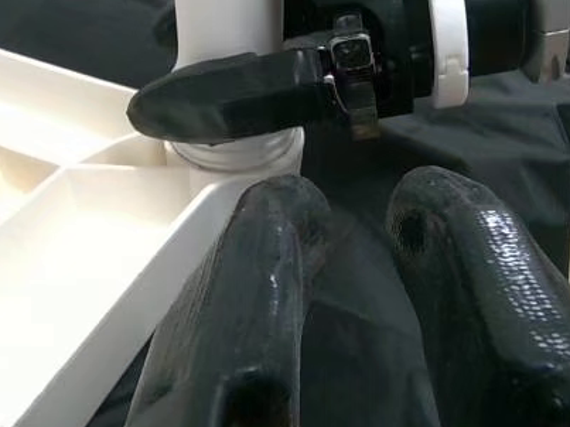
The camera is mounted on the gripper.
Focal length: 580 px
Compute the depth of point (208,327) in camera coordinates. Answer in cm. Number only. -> 6
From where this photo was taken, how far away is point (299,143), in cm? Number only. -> 22
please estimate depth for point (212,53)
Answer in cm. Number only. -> 18
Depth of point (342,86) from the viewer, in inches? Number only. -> 6
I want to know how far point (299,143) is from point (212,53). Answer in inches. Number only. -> 2
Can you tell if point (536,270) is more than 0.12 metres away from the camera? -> no
